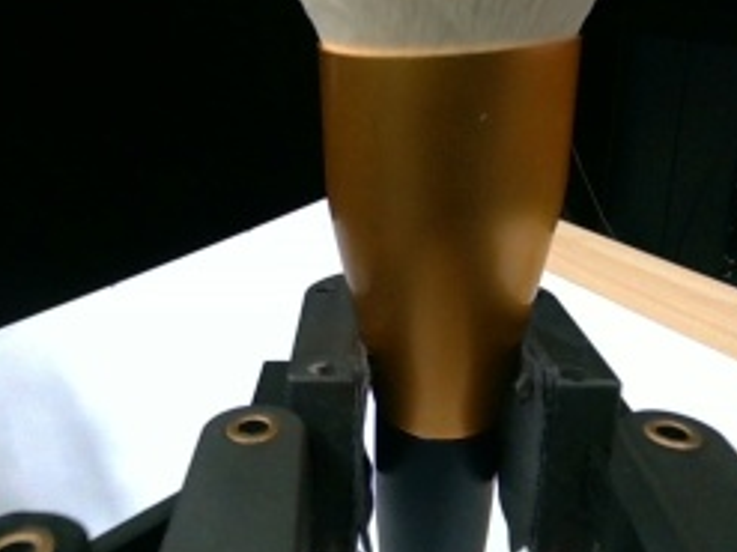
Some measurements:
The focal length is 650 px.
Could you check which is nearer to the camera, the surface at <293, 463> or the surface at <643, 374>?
the surface at <293, 463>
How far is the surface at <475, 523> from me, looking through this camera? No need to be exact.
~96 millimeters
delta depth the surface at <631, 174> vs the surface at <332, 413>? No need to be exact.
~1288 millimeters
